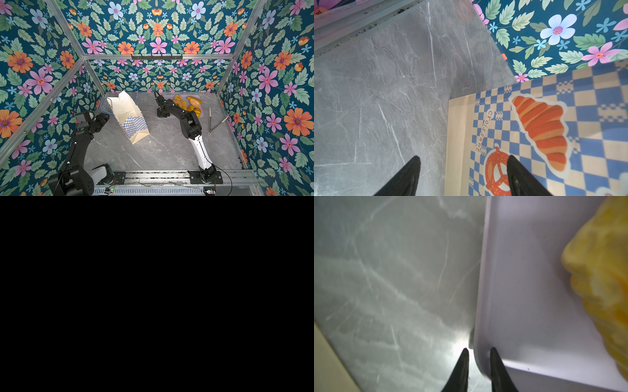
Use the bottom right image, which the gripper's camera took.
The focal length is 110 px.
Estimate the distance that separates the surface at (521, 241) and the surface at (548, 381). Use m. Number only. -> 0.111
So how far away from us is the surface at (532, 307) in this picture? Use m. Number only. -> 0.089
What's nearer the camera in this picture, the surface at (462, 381) or the surface at (561, 360)? -> surface at (462, 381)
Estimate how far from the lens the surface at (521, 241) is. Use m. Number only. -> 0.083
